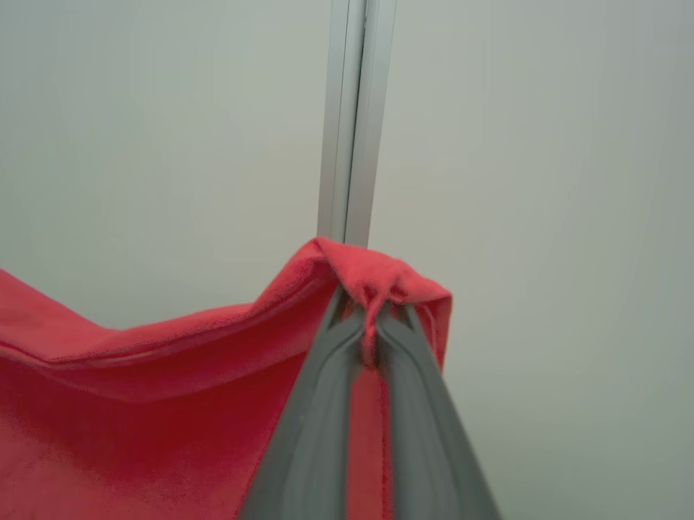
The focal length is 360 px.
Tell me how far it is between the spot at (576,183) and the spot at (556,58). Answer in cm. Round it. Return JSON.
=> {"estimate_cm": 13}
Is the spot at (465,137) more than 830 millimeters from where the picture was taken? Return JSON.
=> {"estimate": false}
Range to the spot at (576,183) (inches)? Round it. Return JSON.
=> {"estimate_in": 15}
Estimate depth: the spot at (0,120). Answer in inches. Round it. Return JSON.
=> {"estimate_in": 21}
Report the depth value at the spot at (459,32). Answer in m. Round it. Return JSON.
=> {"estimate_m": 0.36}
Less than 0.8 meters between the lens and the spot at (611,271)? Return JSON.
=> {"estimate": true}
